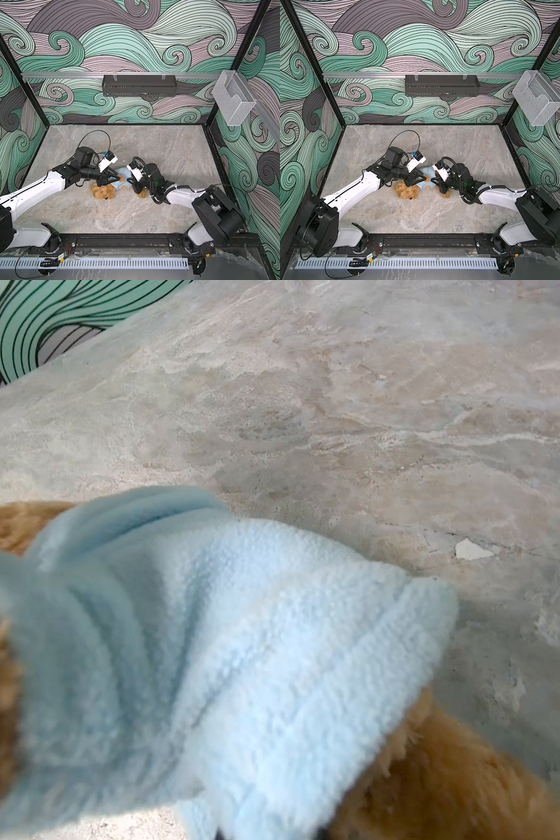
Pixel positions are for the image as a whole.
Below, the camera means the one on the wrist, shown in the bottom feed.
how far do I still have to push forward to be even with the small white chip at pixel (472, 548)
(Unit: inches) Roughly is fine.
5 inches
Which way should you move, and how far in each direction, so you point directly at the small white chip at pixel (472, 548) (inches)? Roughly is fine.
Right by 5 inches, up by 0 inches
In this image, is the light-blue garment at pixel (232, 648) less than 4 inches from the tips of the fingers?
Yes
